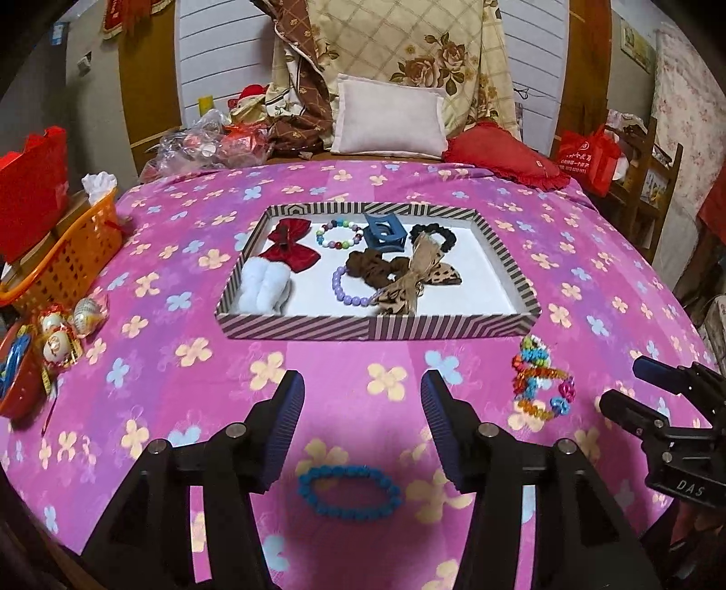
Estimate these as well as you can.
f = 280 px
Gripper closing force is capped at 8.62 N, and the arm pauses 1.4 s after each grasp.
Depth to pixel (493, 311), please. Give it in inches. Answer in JSON.
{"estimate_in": 11.7}
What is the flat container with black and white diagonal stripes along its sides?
It is a shallow open box holding hair accessories and bracelets.
What is the depth value of the pink floral bedspread @ (181, 363), in inches? Answer in JSON.
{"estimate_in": 9.3}
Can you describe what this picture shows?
Black gripper fingers reach over a purple flowered cloth where a striped box of hair accessories and bracelets sits, with baskets, bags and cushions around it.
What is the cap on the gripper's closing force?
The closing force is capped at 8.62 N.
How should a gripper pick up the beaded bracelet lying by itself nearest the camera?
Pinch one side of the loop gently.
